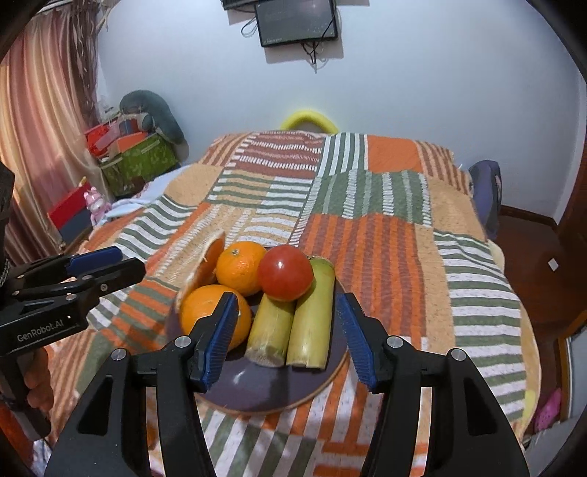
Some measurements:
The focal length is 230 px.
The red tomato has a width of 0.05 m.
The green bag is at a depth of 1.27 m.
The image puts the dark purple plate at a depth of 0.17 m.
